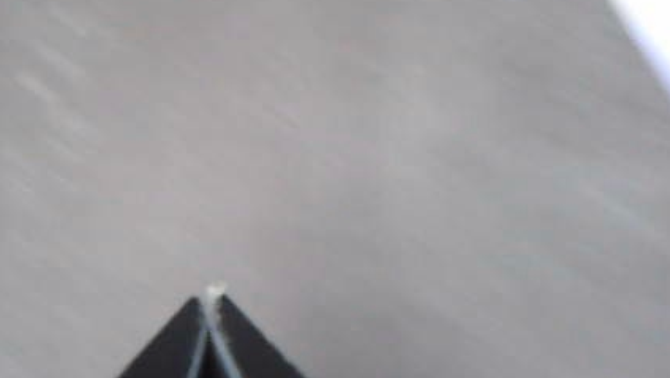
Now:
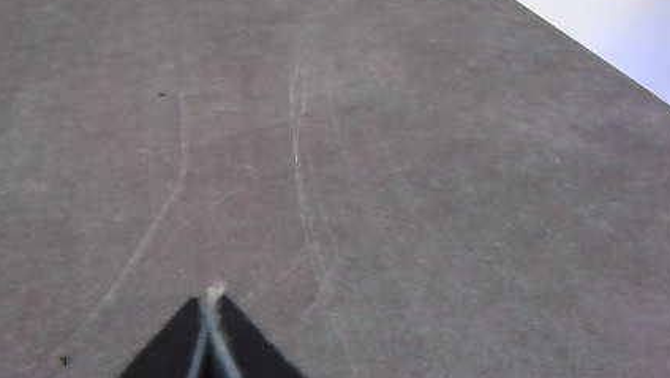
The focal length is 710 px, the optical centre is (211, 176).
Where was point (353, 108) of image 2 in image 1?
[442, 148]
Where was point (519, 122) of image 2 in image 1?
[583, 182]
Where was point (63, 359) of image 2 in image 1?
out of view
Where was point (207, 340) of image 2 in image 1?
on the gripper
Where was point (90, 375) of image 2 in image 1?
out of view
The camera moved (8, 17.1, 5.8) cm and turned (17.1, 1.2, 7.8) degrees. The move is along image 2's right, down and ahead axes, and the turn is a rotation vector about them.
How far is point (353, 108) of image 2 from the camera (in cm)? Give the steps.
In image 1: (442, 148)
Lens distortion: small
Corrected for the turn = (442, 148) rotated by (-17.1, -1.2, -7.8) degrees = (440, 331)
Parallax in y = 331 - 108 = 223 px
Pixels from centre = 331 - 176 = 155 px
Depth = (focal length * move down - pixels from centre * move ahead) / parallax = (710 * 17.1 - 155 * 5.8) / 223 = (12141 - 899) / 223 = 11242 / 223 = 50.4 cm
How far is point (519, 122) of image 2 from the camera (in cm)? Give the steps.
In image 1: (583, 182)
Lens distortion: small
Corrected for the turn = (583, 182) rotated by (-17.1, -1.2, -7.8) degrees = (590, 347)
Parallax in y = 347 - 122 = 225 px
Pixels from centre = 347 - 176 = 171 px
Depth = (focal length * move down - pixels from centre * move ahead) / parallax = (710 * 17.1 - 171 * 5.8) / 225 = (12141 - 991.8) / 225 = 11149.2 / 225 = 49.6 cm
